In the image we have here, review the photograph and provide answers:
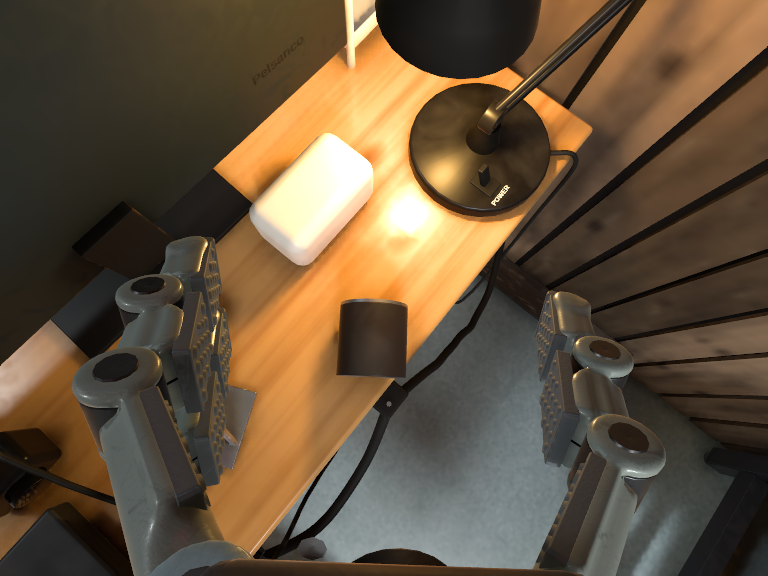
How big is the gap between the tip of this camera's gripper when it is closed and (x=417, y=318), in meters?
0.352

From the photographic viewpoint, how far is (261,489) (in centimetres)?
45.1

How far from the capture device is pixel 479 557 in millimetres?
1125

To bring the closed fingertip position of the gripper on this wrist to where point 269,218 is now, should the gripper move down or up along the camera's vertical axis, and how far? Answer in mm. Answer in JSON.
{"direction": "up", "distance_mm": 76}

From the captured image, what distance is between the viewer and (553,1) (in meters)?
0.530

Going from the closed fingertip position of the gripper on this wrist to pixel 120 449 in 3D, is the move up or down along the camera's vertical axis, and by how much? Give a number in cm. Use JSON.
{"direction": "down", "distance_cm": 2.0}

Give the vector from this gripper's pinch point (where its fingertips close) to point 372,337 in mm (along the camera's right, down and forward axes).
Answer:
(-11, 39, 271)

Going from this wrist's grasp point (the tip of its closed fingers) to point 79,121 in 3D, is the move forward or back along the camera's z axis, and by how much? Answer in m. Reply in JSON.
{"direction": "forward", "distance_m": 0.169}

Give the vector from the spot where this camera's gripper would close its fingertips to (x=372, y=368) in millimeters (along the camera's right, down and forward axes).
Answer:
(-11, 68, 265)

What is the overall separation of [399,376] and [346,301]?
0.293 ft

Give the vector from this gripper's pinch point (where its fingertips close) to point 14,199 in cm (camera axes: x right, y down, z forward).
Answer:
(-26.4, -7.0, 17.1)

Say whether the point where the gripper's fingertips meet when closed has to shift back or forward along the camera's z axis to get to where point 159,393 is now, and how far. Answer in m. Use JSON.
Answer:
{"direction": "back", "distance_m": 0.066}

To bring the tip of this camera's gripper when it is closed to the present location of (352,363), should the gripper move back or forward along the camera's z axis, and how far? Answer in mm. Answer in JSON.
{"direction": "forward", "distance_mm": 270}

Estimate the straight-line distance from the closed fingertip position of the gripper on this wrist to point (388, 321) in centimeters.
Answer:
27.9

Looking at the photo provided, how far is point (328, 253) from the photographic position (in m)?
0.508

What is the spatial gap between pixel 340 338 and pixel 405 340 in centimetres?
6.4

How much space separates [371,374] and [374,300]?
70 millimetres

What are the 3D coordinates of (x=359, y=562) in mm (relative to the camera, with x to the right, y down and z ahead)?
(-2, 23, 37)

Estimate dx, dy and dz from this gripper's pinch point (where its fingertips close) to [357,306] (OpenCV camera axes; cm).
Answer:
(-2.5, 1.1, 28.1)

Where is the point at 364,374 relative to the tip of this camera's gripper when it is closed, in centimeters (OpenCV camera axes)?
(-1.8, 7.3, 26.4)
